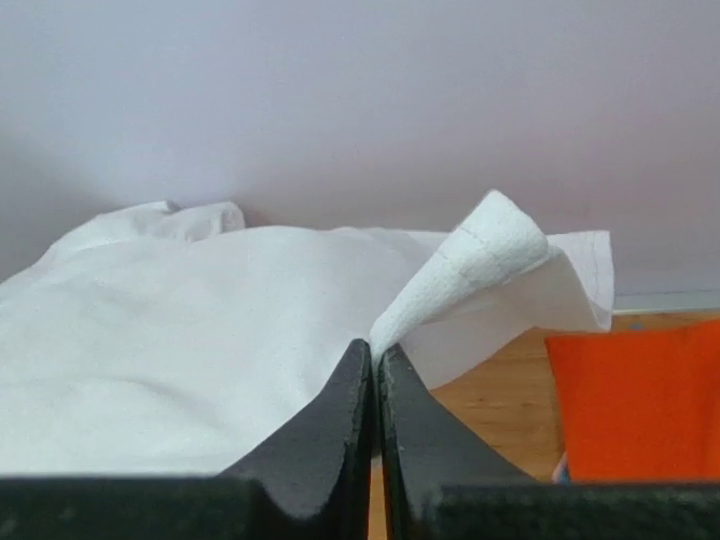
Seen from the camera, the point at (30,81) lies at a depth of 59.9 cm.
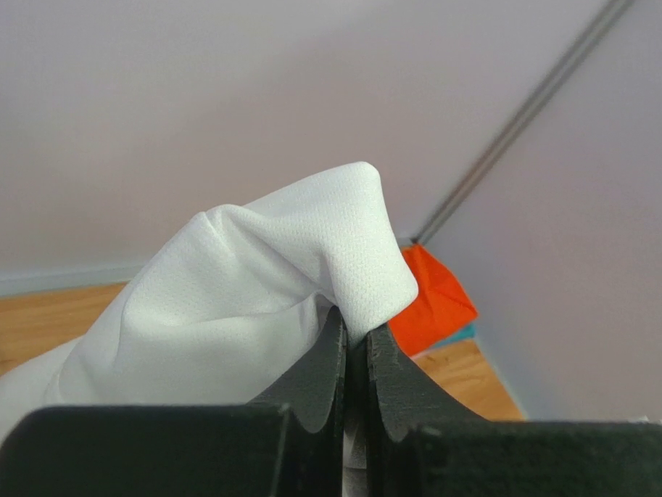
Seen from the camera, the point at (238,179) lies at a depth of 70.0 cm.
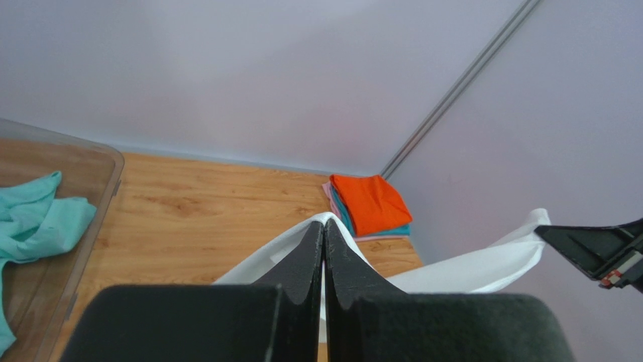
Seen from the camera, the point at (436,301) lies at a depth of 3.2 cm.
